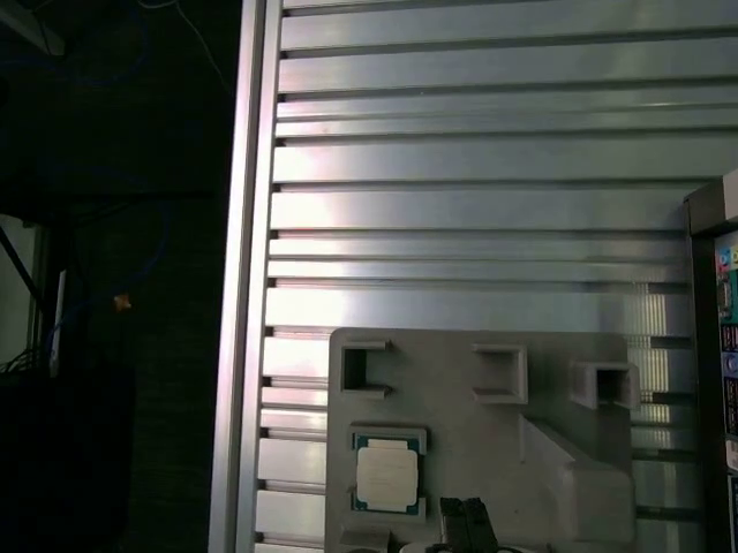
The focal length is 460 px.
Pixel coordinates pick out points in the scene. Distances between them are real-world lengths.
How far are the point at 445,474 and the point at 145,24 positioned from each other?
5.330 feet

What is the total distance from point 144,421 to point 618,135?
1373 mm

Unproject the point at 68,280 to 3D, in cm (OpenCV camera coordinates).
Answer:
(-90.2, -0.5, 134.3)

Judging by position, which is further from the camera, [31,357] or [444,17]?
[31,357]

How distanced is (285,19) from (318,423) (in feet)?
1.084

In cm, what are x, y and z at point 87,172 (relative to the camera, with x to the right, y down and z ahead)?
(-86.7, -33.5, 137.6)

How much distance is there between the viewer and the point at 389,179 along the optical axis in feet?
1.180

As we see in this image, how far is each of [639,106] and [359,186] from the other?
0.749ft

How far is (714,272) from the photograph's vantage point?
0.305 meters

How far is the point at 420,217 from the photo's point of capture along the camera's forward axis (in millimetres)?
357

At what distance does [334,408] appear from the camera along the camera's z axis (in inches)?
13.56

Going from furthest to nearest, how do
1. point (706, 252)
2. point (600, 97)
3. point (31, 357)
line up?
point (31, 357) > point (600, 97) > point (706, 252)

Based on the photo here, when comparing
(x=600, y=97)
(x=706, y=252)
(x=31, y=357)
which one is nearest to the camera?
(x=706, y=252)

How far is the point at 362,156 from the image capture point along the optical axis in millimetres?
362

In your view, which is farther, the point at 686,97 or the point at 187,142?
the point at 187,142

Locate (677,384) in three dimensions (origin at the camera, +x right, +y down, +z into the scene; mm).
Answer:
(229, 77, 338)

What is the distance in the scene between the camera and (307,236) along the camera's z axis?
0.363 m

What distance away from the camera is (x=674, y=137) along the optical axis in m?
0.350

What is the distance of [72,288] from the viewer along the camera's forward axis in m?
1.341

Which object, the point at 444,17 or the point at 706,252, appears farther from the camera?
the point at 444,17

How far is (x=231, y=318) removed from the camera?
359 millimetres

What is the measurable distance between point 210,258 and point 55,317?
49.3cm

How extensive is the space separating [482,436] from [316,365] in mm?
137
